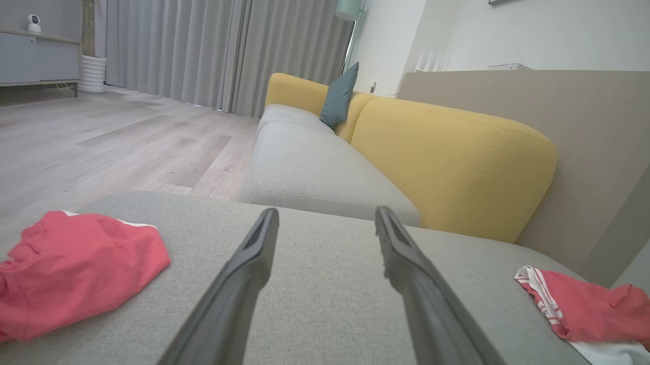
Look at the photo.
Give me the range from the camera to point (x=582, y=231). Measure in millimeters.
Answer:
677 millimeters
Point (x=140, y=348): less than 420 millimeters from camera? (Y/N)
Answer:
Y
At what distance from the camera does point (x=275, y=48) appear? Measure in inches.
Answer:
132.7 inches
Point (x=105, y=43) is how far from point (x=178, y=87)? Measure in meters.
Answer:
0.945 meters
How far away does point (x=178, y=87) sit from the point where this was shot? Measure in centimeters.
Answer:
331.1 centimeters
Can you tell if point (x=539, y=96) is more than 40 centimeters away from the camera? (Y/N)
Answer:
Y
